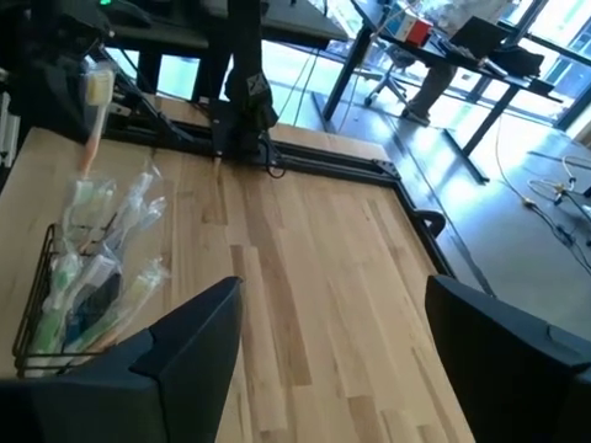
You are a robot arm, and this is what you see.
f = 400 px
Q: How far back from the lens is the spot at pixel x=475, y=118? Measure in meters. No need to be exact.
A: 4.0 meters
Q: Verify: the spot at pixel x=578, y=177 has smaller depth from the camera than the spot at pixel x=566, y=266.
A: no
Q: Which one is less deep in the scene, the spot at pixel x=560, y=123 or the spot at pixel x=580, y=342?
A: the spot at pixel x=580, y=342
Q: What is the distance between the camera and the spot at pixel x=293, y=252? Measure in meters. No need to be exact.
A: 0.7 meters
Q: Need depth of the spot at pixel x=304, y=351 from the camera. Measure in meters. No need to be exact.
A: 0.5 meters
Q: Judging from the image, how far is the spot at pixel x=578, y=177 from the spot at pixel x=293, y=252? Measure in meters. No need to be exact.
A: 4.1 meters
